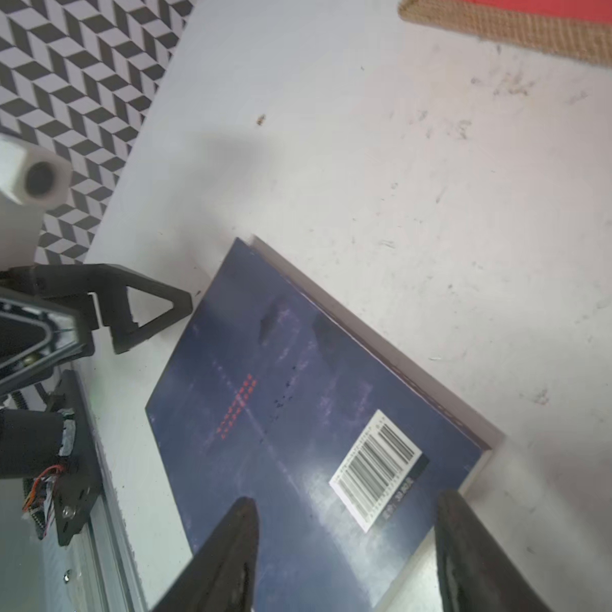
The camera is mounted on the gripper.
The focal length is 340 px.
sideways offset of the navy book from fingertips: Left: 16 mm.
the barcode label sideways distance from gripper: Right: 24 mm.
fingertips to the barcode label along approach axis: 39 mm.
